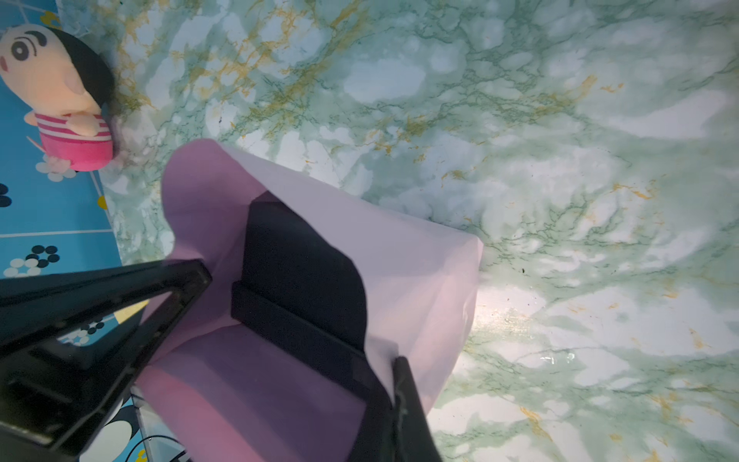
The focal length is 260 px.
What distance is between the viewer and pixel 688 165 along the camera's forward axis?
192 mm

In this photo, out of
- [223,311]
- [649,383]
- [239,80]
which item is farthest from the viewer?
[239,80]

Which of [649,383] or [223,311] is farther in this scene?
[649,383]

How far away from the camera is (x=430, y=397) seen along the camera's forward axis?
122 mm

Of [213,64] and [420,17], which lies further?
[213,64]

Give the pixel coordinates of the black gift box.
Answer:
[299,272]

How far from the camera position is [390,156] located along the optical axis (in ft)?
0.874

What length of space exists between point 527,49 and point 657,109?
0.105m

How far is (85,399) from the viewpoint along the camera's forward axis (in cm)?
10.8

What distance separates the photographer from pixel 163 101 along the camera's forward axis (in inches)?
14.40

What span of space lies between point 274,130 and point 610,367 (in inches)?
16.13

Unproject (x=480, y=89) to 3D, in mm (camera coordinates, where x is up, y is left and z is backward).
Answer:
(114, -85, -230)

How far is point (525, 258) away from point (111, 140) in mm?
609

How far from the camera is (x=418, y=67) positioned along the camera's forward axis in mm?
244

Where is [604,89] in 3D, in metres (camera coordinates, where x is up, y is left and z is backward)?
(0.100, -0.171, -0.201)

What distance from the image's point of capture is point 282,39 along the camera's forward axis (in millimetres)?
286

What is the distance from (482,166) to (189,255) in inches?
9.07

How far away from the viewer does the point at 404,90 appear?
25.1 centimetres
